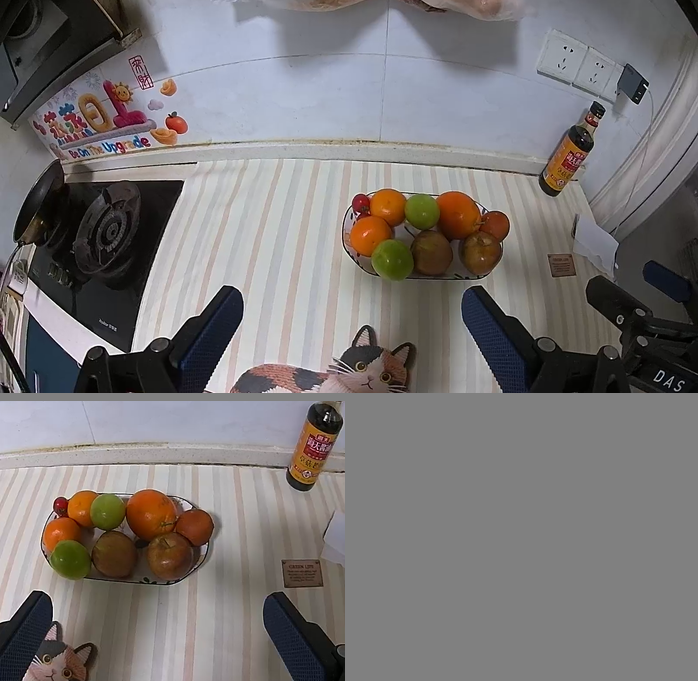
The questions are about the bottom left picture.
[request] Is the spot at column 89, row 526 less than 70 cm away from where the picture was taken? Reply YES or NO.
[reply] YES.
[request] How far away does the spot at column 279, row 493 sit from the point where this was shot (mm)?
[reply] 470 mm.
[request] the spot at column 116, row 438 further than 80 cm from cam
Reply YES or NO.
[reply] NO.
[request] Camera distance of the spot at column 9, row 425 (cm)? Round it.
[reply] 43 cm.
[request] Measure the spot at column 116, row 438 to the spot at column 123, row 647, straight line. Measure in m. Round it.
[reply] 0.36 m.
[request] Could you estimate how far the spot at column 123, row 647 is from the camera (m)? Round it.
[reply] 0.35 m.
